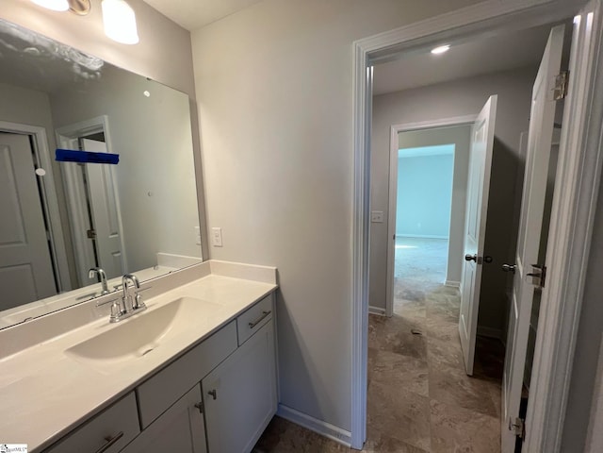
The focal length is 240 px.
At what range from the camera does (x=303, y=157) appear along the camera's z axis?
4.23ft

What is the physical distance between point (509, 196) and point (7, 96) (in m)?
3.19

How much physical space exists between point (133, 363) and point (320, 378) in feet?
3.34

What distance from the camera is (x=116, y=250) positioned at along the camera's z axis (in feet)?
4.05

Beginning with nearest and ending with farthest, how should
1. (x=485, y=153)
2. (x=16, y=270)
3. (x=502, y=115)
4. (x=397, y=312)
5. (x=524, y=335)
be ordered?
(x=16, y=270)
(x=524, y=335)
(x=485, y=153)
(x=502, y=115)
(x=397, y=312)

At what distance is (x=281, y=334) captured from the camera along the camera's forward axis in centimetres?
150

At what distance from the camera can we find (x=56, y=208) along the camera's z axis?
3.32 feet

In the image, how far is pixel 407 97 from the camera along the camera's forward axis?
2.39 meters

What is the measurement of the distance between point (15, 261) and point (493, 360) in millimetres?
3027

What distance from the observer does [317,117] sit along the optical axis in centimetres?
123

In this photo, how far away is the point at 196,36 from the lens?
4.89 feet

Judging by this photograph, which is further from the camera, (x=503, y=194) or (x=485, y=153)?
(x=503, y=194)

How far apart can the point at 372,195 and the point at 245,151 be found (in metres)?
1.71

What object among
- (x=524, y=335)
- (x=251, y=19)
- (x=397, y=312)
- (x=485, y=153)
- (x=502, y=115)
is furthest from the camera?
(x=397, y=312)

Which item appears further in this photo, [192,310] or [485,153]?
[485,153]

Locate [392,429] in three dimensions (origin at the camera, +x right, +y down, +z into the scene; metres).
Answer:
(0.54, 1.21, 1.46)

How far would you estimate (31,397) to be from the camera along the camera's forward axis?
0.69 m

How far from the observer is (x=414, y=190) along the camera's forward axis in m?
7.25

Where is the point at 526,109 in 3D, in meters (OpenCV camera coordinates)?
(1.85, -0.96, 2.01)

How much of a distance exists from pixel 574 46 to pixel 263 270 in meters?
1.59

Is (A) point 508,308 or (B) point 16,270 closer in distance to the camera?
(B) point 16,270

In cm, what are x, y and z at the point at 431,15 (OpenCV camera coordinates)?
(52, -84, 97)

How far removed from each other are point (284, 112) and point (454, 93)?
1.85 meters
